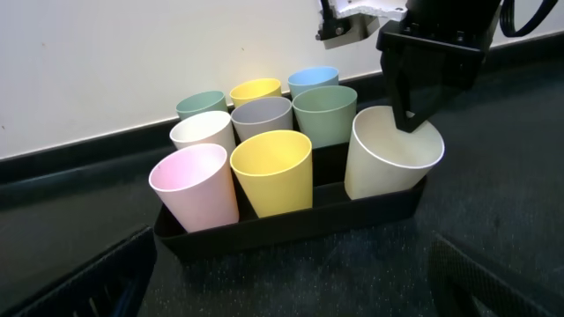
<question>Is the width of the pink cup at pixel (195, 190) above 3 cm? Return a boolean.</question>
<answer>True</answer>
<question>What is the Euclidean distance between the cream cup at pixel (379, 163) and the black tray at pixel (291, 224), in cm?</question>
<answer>10 cm.</answer>
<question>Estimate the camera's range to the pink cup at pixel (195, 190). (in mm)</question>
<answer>248 mm.</answer>
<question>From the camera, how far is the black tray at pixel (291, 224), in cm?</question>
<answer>27 cm.</answer>
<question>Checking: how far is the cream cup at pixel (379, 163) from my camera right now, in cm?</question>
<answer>24 cm.</answer>
